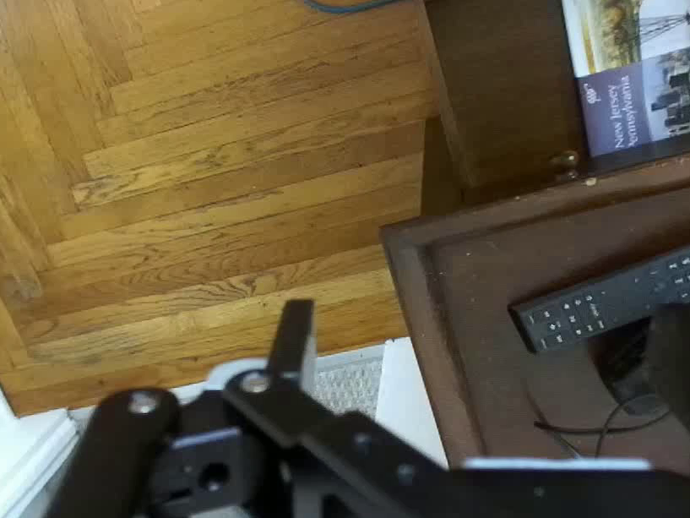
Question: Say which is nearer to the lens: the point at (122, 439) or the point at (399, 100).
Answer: point at (122, 439)

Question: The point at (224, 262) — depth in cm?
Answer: 126.0

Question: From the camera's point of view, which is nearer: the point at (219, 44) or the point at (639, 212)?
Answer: point at (639, 212)

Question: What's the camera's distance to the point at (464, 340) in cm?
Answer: 52.9

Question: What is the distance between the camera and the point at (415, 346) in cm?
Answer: 50.7

